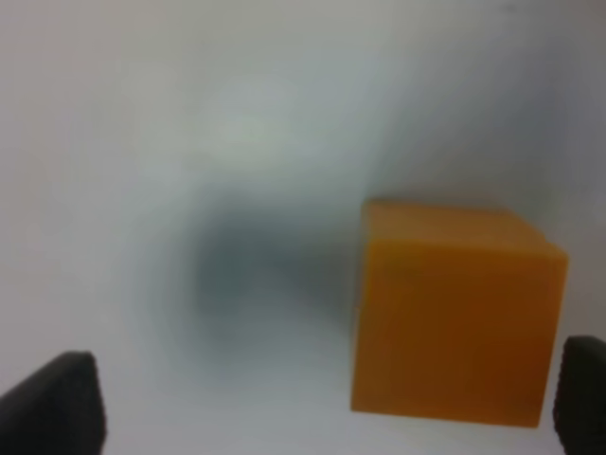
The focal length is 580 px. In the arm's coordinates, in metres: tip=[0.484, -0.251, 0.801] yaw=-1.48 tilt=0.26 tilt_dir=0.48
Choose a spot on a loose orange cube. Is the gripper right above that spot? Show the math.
Loose orange cube: at (454, 313)
Spot straight below the gripper: (324, 309)
Error right in the picture ≈ 0.027 m
Error up in the picture ≈ 0.013 m
Picture right, in the arm's axes = (cos(yaw), sin(yaw)) = (cos(-1.48), sin(-1.48)) = (0.091, -0.996)
Picture up, in the arm's axes = (-sin(yaw), cos(yaw)) = (0.996, 0.091)
Move = error right × picture right + error up × picture up = 0.027 × (0.091, -0.996) + 0.013 × (0.996, 0.091) = (0.015, -0.026) m
New position = tip + move = (0.484, -0.251) + (0.015, -0.026) = (0.499, -0.277) m
Distance to move = √(0.015² + (-0.026)²) = 0.030 m
Lined up (within 0.02 m)? 0.030 ≥ 0.02, so no
